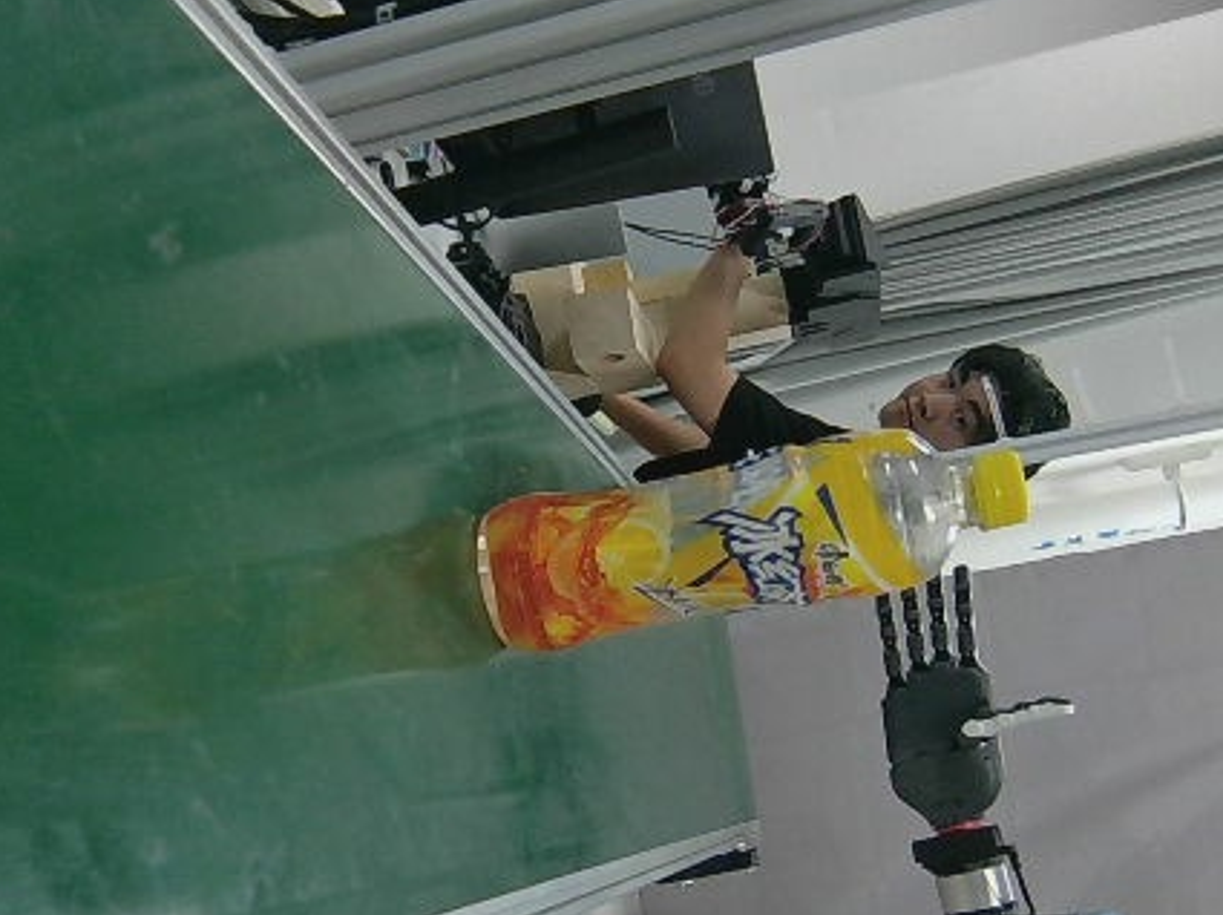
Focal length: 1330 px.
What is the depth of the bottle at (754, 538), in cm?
56.6
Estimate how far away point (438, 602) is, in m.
0.496
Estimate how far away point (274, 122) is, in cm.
42.1
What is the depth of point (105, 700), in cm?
26.5
